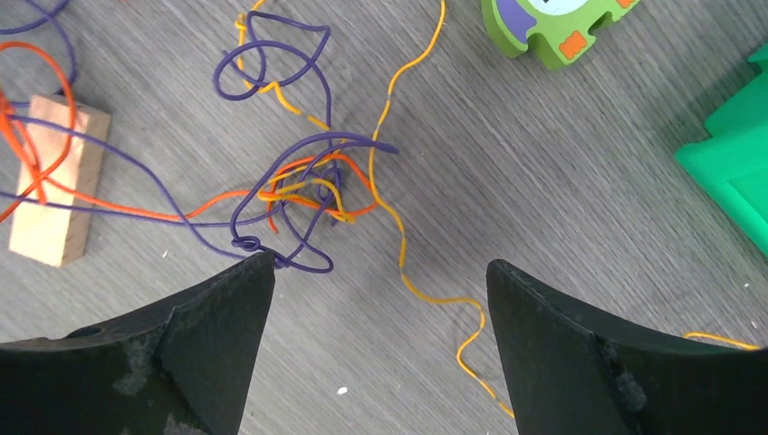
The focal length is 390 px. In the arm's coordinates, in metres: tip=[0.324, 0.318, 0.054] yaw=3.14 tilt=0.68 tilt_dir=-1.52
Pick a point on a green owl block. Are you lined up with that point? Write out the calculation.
Green owl block: pixel (551, 24)
Spot straight below the gripper: (382, 238)
Gap right in the picture: about 0.063 m
Gap up in the picture: about 0.089 m
Picture right, in the arm's axes = (cos(yaw), sin(yaw)) = (cos(3.14), sin(3.14)) = (-1.000, 0.002)
Picture up, in the arm's axes = (-sin(yaw), cos(yaw)) = (-0.002, -1.000)
Move = gap right * picture right + gap up * picture up = 0.063 * (-1.000, 0.002) + 0.089 * (-0.002, -1.000) = (-0.063, -0.089) m
New position = tip + move = (0.324, 0.318) + (-0.063, -0.089) = (0.261, 0.229) m
Distance to move = sqrt((-0.063)^2 + (-0.089)^2) = 0.109 m
Lined up (within 0.02 m)? 0.109 >= 0.02, so no
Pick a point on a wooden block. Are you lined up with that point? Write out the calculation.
Wooden block: pixel (49, 230)
Spot straight below the gripper: (382, 238)
Gap right in the picture: about -0.152 m
Gap up in the picture: about 0.005 m
Picture right, in the arm's axes = (cos(yaw), sin(yaw)) = (cos(3.14), sin(3.14)) = (-1.000, 0.002)
Picture up, in the arm's axes = (-sin(yaw), cos(yaw)) = (-0.002, -1.000)
Move = gap right * picture right + gap up * picture up = -0.152 * (-1.000, 0.002) + 0.005 * (-0.002, -1.000) = (0.152, -0.005) m
New position = tip + move = (0.324, 0.318) + (0.152, -0.005) = (0.476, 0.313) m
Distance to move = sqrt(0.152^2 + (-0.005)^2) = 0.152 m
Lined up (within 0.02 m)? 0.152 >= 0.02, so no
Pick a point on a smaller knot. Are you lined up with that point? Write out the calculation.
Smaller knot: pixel (252, 242)
Spot straight below the gripper: (382, 238)
Gap right in the picture: about -0.063 m
Gap up in the picture: about -0.002 m
Picture right, in the arm's axes = (cos(yaw), sin(yaw)) = (cos(3.14), sin(3.14)) = (-1.000, 0.002)
Picture up, in the arm's axes = (-sin(yaw), cos(yaw)) = (-0.002, -1.000)
Move = gap right * picture right + gap up * picture up = -0.063 * (-1.000, 0.002) + (-0.002) * (-0.002, -1.000) = (0.063, 0.002) m
New position = tip + move = (0.324, 0.318) + (0.063, 0.002) = (0.387, 0.320) m
Distance to move = sqrt(0.063^2 + 0.002^2) = 0.063 m
Lined up (within 0.02 m)? 0.063 >= 0.02, so no
